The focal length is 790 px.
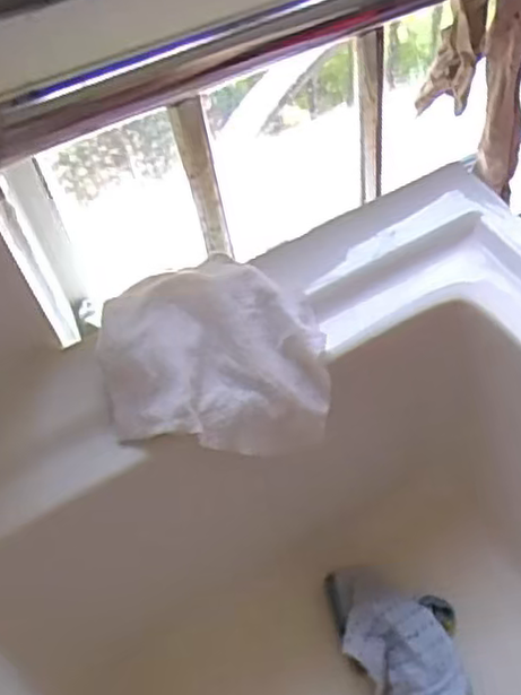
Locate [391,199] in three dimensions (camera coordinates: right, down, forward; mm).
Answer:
(89, -100, 522)

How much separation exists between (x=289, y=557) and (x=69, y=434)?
7.74 inches

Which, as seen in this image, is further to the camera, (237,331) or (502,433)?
(502,433)

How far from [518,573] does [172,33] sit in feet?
1.423

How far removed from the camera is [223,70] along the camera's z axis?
1.509ft

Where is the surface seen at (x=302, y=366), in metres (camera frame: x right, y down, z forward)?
(0.025, 0.011, 0.456)

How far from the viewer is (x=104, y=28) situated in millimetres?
477

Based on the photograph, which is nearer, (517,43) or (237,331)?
(237,331)

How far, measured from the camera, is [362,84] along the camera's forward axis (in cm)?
53.0

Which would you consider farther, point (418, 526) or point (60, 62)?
point (418, 526)

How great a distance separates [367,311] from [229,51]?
17.4 centimetres

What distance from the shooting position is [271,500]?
1.837ft

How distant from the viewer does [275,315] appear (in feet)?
1.509

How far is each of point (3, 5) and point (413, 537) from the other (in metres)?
0.426

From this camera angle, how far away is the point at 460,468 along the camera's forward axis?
54.8 cm

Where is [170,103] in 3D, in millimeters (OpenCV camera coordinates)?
(-52, -143, 462)

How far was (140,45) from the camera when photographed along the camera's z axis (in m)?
0.499

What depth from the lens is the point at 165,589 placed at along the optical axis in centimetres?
56.1

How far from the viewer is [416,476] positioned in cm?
55.4

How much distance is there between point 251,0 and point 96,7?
0.109 m

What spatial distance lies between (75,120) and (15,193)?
0.528 ft
